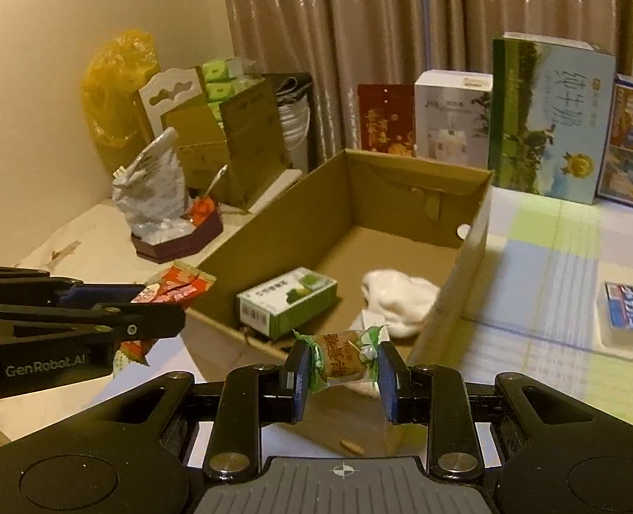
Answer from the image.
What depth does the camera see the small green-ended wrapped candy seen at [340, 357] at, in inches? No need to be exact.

about 5 in

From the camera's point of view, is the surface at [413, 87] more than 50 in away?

no

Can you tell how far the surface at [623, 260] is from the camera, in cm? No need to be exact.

about 44 cm

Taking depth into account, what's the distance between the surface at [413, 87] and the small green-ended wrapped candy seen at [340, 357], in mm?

about 626 mm

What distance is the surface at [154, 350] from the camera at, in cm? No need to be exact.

about 45 cm

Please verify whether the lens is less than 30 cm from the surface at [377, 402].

yes

